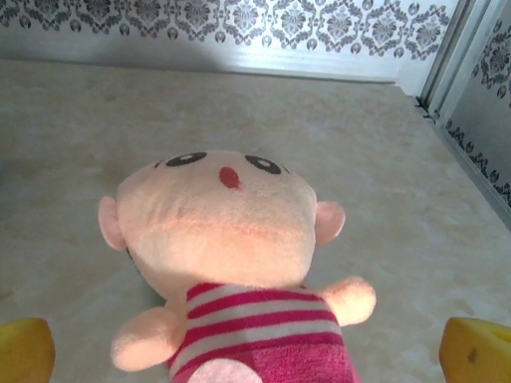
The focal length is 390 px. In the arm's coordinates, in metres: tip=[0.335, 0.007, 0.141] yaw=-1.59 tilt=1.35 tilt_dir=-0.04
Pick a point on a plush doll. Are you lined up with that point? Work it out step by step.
Plush doll: at (220, 227)
Spot straight below the gripper: below the picture
Error right in the picture ≈ -0.009 m
Error up in the picture ≈ 0.085 m
Picture right, in the arm's axes = (cos(yaw), sin(yaw)) = (cos(-1.59), sin(-1.59)) = (-0.019, -1.000)
Picture up, in the arm's axes = (-sin(yaw), cos(yaw)) = (1.000, -0.019)
Move = error right × picture right + error up × picture up = -0.009 × (-0.019, -1.000) + 0.085 × (1.000, -0.019) = (0.085, 0.007) m
New position = tip + move = (0.335, 0.007) + (0.085, 0.007) = (0.420, 0.014) m
Distance to move = √(0.085² + 0.007²) = 0.085 m
Lined up (within 0.02 m)? 0.085 ≥ 0.02, so no
